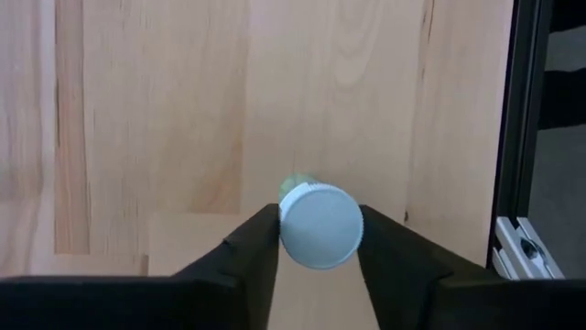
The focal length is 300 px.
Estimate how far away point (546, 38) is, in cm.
16.3
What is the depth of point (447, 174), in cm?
17.2
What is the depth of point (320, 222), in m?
0.090
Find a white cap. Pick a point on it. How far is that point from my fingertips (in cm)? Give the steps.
Where the fingertips would meet: pixel (322, 219), depth ≈ 11.0 cm
White cap: pixel (320, 226), depth ≈ 9.0 cm
Forward = object depth - fingertip depth = 9.0 - 11.0 = -2.0 cm
Right of the fingertips ≈ -0.2 cm
Down from the fingertips ≈ -0.1 cm
Distance = sqrt(forward^2 + right^2 + down^2) = sqrt((-2.0)^2 + (-0.2)^2 + (-0.1)^2) = 2.0 cm
